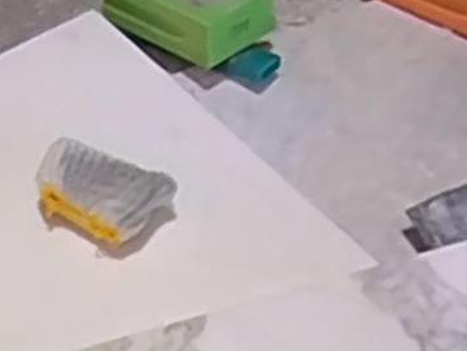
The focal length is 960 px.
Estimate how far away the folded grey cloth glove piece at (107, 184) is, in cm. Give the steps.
Edge pixels: (42, 158), (170, 205)
Real size: about 6.9 cm
Size in the image = sqrt((170 - 42)^2 + (205 - 158)^2) = 136 px
Distance = focal length * real size / size in the image = 960 * 6.9 / 136 = 48.7 cm
